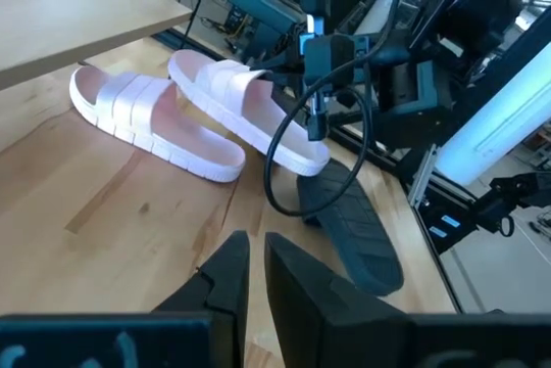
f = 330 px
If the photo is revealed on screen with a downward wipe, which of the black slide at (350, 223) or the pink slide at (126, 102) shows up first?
The pink slide.

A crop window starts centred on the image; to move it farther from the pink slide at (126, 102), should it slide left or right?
Right.

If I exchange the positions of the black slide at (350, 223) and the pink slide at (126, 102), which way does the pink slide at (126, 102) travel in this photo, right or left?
Right.

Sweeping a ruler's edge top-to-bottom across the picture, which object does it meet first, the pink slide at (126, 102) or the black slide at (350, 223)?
The pink slide.

